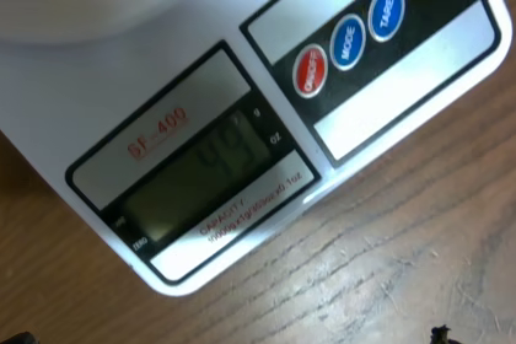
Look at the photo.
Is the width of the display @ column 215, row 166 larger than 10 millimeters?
yep

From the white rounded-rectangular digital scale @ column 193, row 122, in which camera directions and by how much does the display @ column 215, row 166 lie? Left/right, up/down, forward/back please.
right: 7 millimeters, down: 14 millimeters, forward: 6 millimeters

